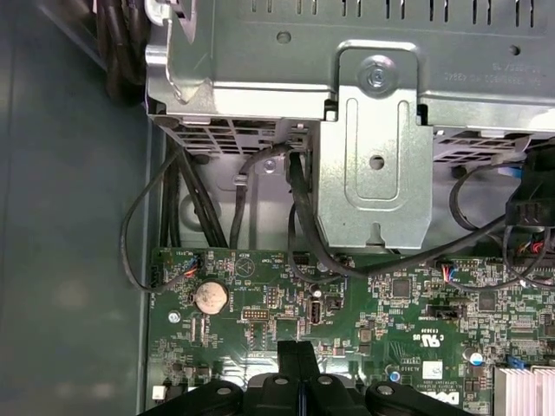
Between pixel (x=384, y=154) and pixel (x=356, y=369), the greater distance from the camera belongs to pixel (x=356, y=369).
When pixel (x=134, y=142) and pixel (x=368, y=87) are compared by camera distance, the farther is pixel (x=134, y=142).
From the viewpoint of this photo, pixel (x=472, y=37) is 14.5 cm away.
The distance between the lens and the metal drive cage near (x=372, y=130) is 14.4 cm.
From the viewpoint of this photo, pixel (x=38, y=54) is 11.3 cm away.
